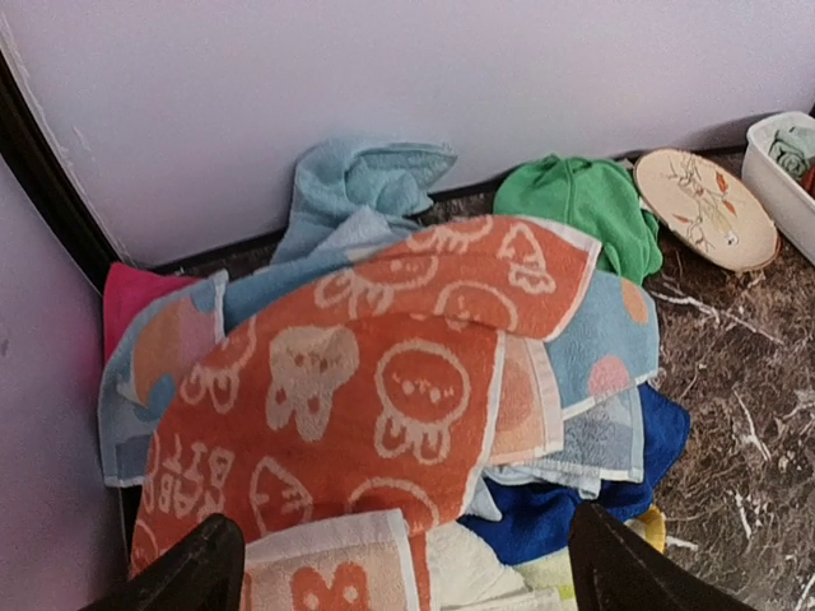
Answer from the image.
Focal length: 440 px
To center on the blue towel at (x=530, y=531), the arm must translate right.
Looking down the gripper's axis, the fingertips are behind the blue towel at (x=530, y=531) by 0.089 m.
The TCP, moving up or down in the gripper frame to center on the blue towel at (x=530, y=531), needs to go 0.122 m down.
